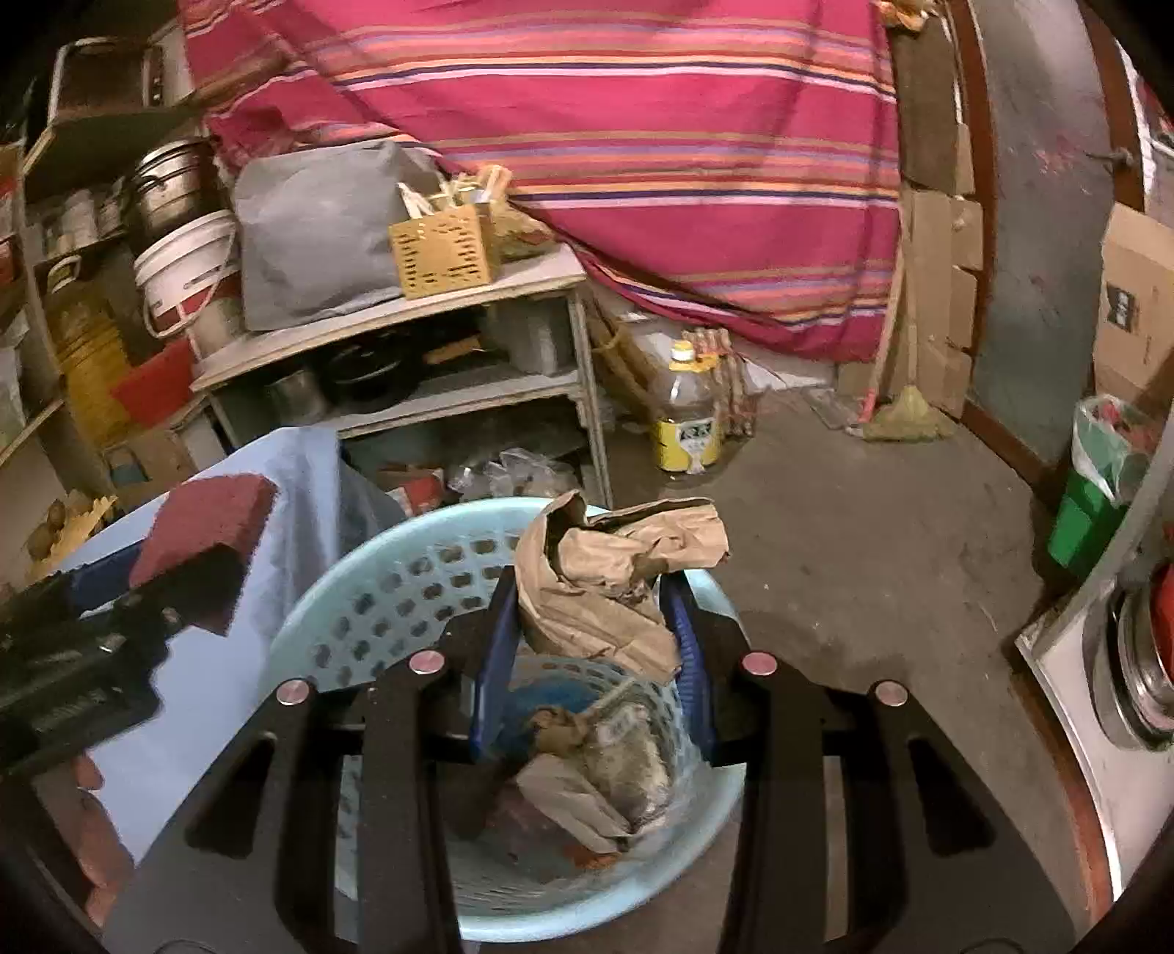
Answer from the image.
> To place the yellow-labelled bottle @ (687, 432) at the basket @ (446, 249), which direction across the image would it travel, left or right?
left
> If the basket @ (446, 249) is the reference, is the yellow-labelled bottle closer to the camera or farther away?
farther
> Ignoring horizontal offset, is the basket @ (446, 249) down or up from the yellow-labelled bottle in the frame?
up
